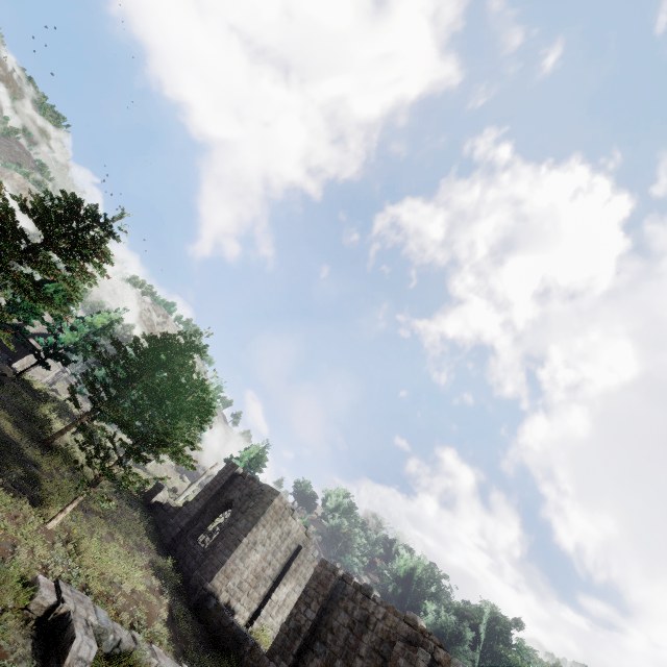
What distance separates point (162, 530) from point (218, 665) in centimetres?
988

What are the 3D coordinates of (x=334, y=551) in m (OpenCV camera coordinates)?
(0.10, 42.15, 64.38)

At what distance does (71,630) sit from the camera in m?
8.18

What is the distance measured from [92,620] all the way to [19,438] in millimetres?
12753

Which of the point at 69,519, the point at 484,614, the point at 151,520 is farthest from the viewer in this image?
the point at 484,614

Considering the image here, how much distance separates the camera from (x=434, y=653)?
41.2 ft

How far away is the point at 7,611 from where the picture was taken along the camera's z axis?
7613mm

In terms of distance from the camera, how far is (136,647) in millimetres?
10047

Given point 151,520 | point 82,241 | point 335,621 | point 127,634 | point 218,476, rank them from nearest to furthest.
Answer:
1. point 127,634
2. point 335,621
3. point 82,241
4. point 151,520
5. point 218,476

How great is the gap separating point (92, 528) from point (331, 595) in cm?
1125

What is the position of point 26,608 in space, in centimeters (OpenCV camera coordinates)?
(-761, 681, 827)

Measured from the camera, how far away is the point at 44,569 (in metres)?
10.2

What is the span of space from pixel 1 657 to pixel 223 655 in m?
11.4

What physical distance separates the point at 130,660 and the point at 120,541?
7550 millimetres

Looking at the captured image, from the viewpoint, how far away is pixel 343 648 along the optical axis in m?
13.9

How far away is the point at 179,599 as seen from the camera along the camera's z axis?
16.4m

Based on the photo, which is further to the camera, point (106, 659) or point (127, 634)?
point (127, 634)

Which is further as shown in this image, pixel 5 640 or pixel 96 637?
pixel 96 637

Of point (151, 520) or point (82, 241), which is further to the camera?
point (151, 520)

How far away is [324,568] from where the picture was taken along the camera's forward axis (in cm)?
1658

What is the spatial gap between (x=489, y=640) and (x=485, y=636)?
60 centimetres

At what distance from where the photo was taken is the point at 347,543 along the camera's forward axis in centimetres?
6556

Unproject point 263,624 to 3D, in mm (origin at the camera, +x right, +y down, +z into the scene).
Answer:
(-4331, 17933, 20531)
